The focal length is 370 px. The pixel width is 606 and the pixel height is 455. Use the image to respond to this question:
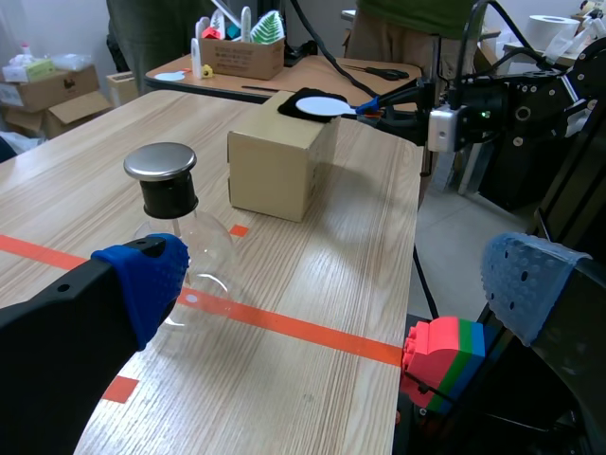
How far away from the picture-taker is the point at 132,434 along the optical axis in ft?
0.859

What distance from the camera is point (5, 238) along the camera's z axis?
1.348 ft

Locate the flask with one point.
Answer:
(190, 250)

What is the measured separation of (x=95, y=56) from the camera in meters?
2.230

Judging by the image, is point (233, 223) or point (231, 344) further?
point (233, 223)

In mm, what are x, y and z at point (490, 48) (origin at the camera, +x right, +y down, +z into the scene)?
(929, -941, 1859)

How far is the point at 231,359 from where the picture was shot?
12.37 inches

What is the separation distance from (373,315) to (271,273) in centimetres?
11.6

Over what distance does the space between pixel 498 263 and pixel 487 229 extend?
6.238 ft

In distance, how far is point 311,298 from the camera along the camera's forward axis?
0.377 metres

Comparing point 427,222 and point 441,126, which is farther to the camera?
point 427,222

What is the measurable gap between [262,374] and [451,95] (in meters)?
0.357

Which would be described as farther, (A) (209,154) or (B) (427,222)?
(B) (427,222)

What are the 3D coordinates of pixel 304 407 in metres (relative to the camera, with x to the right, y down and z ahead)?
(-0.001, 0.133, 0.287)

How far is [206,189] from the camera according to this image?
520 mm

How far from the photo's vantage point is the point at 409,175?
23.22 inches

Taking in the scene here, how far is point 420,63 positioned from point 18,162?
1083 mm

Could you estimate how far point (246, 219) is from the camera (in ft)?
1.550
